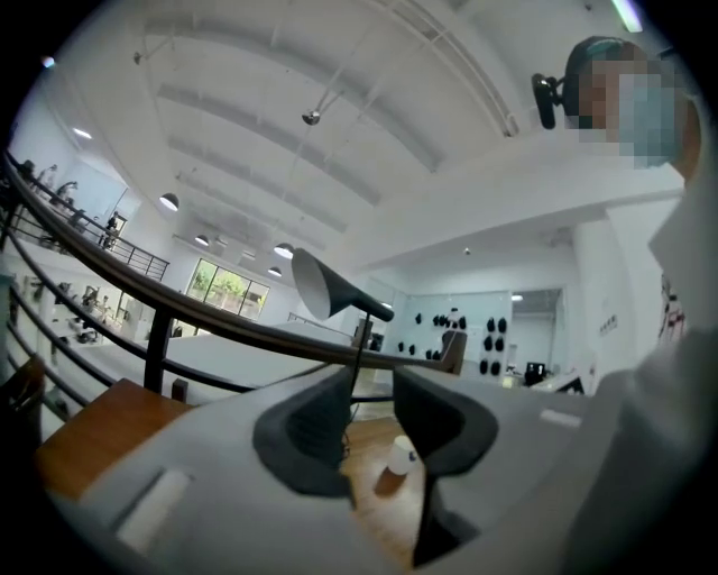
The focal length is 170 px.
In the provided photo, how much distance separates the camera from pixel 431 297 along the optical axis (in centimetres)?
385.4

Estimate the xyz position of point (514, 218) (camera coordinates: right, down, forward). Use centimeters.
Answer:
(125.7, -56.7, 109.2)

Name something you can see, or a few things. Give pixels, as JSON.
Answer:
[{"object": "small white container", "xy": [402, 454]}]

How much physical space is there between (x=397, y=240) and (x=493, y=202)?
4.324 ft

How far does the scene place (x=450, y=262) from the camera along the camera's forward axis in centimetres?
369.7

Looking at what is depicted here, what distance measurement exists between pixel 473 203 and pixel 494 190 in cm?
25.3

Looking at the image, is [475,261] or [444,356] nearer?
[444,356]

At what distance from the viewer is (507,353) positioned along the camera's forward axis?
2113 millimetres

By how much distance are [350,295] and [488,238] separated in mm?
1660

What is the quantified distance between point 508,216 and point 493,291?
2.042 metres

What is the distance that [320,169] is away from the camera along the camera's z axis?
9.240 ft

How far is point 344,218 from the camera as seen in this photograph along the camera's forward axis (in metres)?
4.248

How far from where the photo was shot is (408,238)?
2.180 meters

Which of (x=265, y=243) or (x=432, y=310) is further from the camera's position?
(x=265, y=243)

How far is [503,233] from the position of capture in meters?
1.243

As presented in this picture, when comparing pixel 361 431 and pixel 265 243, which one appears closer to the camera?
pixel 361 431

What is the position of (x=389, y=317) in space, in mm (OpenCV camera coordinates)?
(74, 90, 481)

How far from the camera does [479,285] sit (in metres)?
2.947
